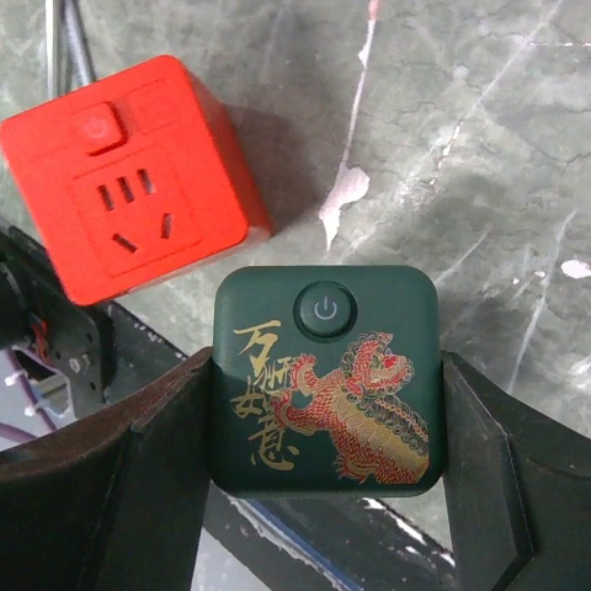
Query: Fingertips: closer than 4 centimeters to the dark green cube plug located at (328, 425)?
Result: yes
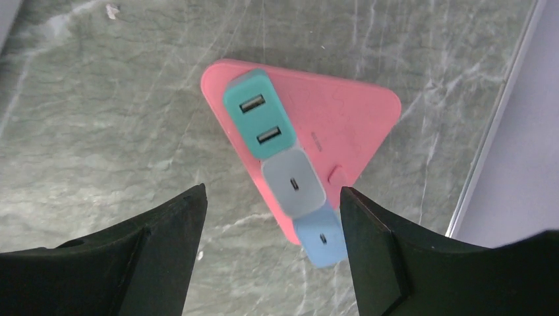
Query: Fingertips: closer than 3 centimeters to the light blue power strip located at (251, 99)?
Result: no
